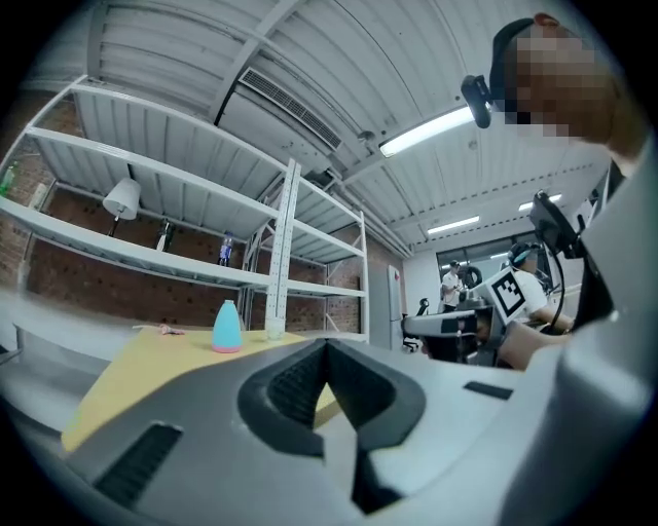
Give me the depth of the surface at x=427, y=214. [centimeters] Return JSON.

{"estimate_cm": 301.7}

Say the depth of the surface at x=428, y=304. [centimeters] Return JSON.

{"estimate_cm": 265.3}

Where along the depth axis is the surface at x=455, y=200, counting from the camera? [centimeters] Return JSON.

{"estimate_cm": 254.3}

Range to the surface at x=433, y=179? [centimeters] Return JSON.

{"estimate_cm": 213.8}

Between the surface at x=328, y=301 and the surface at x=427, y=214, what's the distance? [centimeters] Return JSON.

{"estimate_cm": 289.0}

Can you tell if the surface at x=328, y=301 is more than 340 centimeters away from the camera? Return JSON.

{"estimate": false}

